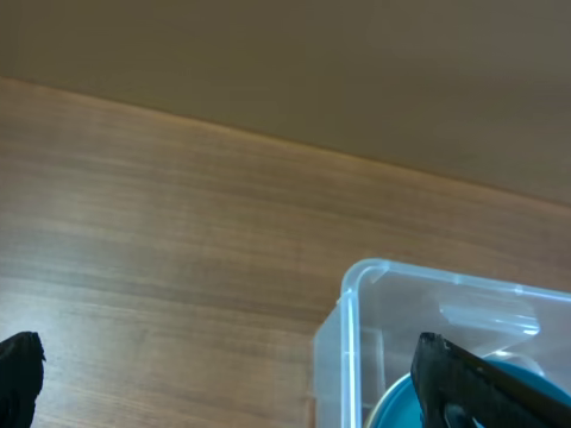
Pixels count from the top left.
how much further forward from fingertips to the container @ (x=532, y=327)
17.8 centimetres ahead.
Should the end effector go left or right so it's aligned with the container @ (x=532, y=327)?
right
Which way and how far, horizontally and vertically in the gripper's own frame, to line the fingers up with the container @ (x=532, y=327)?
It's 25.5 centimetres to the right and 15.5 centimetres down in the gripper's frame.
